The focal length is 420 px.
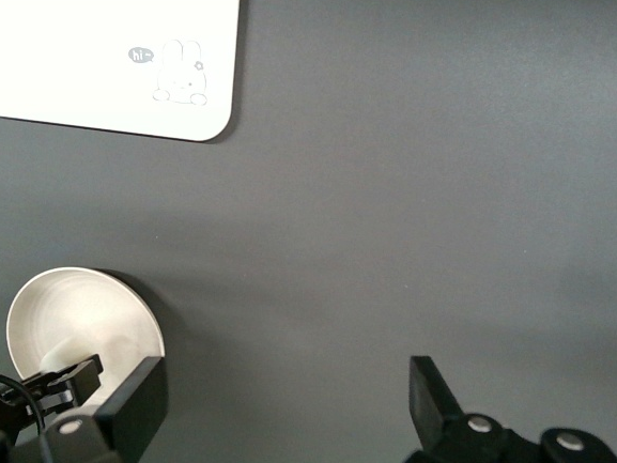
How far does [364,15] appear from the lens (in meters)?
0.391

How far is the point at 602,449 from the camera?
0.095m

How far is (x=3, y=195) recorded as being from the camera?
0.479 meters

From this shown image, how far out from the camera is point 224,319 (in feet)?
1.580

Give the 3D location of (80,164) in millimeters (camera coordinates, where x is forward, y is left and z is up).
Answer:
(459, 256, 76)

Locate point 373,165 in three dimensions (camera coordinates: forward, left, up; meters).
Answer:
(0.421, -0.066, 0.068)

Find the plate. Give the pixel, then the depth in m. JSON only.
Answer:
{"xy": [81, 309], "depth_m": 0.496}

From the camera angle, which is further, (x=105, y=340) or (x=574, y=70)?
(x=105, y=340)

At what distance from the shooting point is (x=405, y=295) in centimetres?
44.9

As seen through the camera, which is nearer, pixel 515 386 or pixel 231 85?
pixel 231 85

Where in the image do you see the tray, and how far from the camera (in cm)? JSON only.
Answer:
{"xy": [102, 43], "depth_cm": 42.5}

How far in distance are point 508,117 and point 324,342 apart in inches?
11.99

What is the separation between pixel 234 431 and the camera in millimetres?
515

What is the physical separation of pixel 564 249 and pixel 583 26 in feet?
0.693

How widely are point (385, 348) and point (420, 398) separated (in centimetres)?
34.5

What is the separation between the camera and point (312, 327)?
471 mm

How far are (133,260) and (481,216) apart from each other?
387 mm

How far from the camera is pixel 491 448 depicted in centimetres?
9.7
